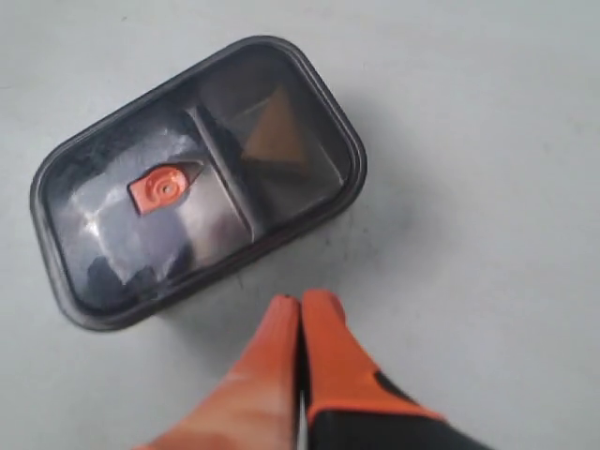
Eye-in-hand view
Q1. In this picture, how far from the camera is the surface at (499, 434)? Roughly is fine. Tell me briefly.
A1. Close to 0.30 meters.

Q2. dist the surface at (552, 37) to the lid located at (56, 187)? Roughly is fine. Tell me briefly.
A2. Estimated: 0.38 meters.

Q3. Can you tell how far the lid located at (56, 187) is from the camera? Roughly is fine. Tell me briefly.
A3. I'd say 0.32 meters.

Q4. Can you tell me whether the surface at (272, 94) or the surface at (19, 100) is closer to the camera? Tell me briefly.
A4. the surface at (272, 94)

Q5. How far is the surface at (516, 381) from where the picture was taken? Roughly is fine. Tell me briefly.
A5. Roughly 0.31 meters.

